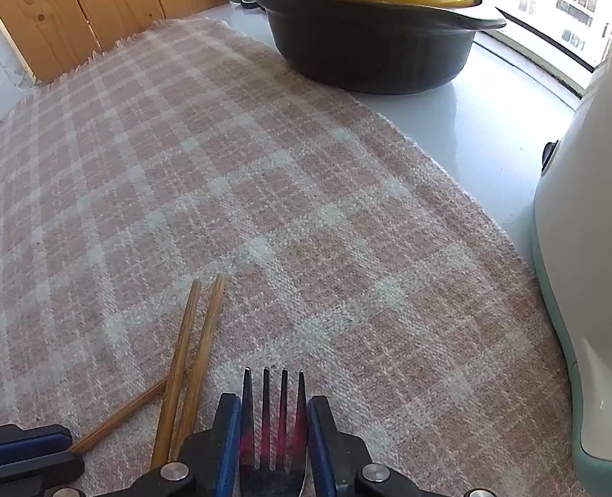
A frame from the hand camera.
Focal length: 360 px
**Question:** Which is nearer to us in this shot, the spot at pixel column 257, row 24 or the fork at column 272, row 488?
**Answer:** The closer one is the fork at column 272, row 488.

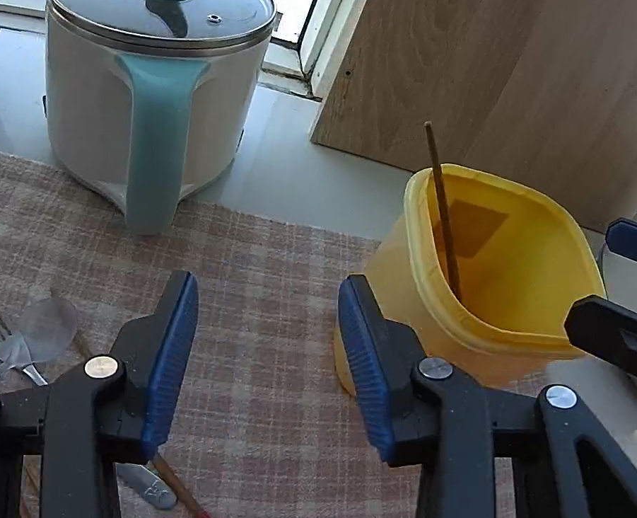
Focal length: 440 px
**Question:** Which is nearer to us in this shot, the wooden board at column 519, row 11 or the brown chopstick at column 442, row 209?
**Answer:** The closer one is the brown chopstick.

